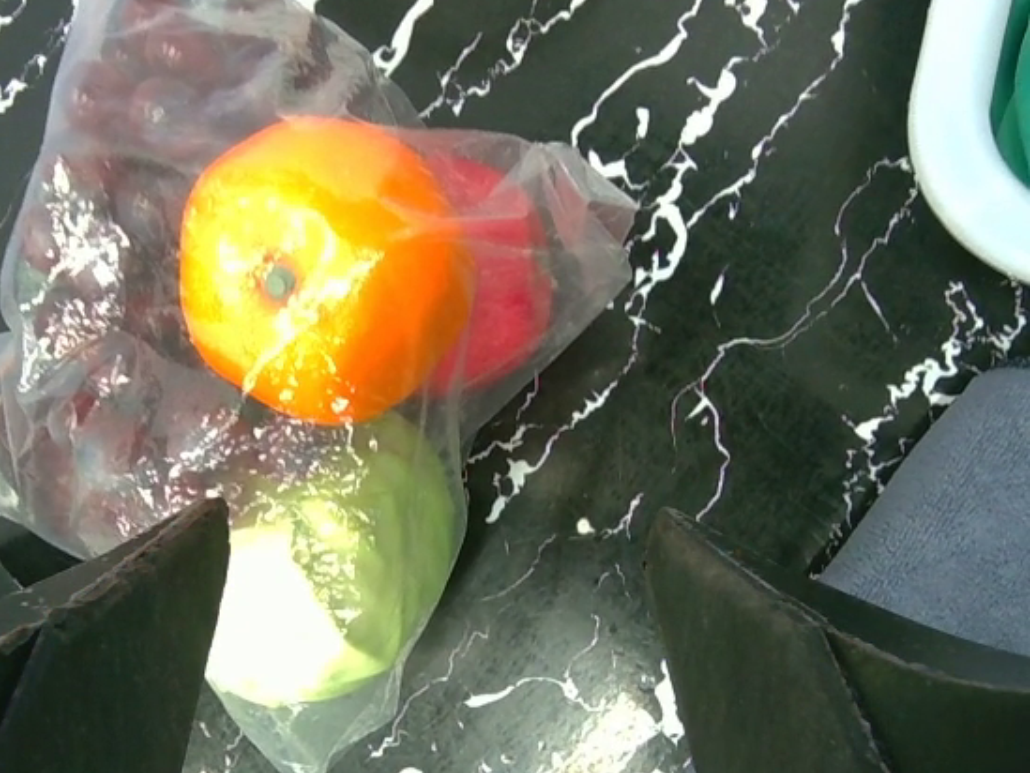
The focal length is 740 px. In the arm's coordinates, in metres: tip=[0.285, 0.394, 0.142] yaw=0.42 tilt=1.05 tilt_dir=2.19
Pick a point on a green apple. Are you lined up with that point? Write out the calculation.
Green apple: at (344, 548)
Spot straight below the gripper: (551, 531)
Gap right in the image ≈ -0.040 m
Gap up in the image ≈ -0.005 m
Image right, in the arm's axes = (cos(yaw), sin(yaw)) = (cos(0.42), sin(0.42)) = (0.913, 0.408)
Image up, in the arm's axes = (-sin(yaw), cos(yaw)) = (-0.408, 0.913)
Move = gap right × image right + gap up × image up = -0.040 × (0.913, 0.408) + (-0.005) × (-0.408, 0.913) = (-0.034, -0.021) m
New position = tip + move = (0.285, 0.394) + (-0.034, -0.021) = (0.251, 0.373) m
Distance to move = √((-0.034)² + (-0.021)²) = 0.040 m
Lined up (within 0.02 m)? 0.040 ≥ 0.02, so no
